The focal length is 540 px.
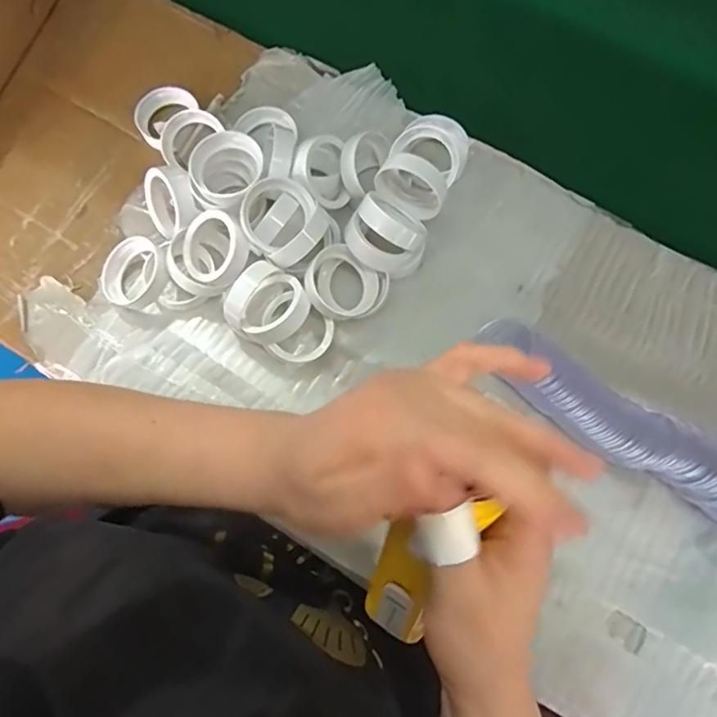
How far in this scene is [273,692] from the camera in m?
0.21

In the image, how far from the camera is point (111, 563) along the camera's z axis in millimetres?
224

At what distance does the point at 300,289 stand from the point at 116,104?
0.25 meters

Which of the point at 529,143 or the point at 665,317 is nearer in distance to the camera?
the point at 665,317

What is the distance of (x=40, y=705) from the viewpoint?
0.16 metres

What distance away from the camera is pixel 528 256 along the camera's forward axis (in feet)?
1.42

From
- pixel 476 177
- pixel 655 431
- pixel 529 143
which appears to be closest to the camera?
pixel 655 431

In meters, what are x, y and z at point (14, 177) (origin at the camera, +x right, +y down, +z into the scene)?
(-0.290, -0.153, 0.458)

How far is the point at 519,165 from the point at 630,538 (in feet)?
0.99

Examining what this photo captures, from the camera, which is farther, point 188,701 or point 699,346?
point 699,346

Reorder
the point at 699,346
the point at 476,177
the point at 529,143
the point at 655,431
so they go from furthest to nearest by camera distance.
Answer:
the point at 529,143 > the point at 476,177 > the point at 699,346 > the point at 655,431

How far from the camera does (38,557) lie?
0.722 feet

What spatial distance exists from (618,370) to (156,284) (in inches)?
13.70

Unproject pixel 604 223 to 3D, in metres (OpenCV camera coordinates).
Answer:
(0.198, -0.109, 0.438)

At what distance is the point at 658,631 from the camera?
35.7 centimetres

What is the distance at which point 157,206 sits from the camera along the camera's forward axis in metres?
0.42

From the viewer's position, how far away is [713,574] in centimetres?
37.0

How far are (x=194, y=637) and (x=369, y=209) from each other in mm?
294

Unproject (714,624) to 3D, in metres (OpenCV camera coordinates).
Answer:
(0.235, 0.175, 0.360)

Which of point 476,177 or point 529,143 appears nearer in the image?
point 476,177

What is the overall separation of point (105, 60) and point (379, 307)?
335 millimetres

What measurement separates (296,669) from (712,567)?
0.988 ft

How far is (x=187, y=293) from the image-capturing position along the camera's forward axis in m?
0.41
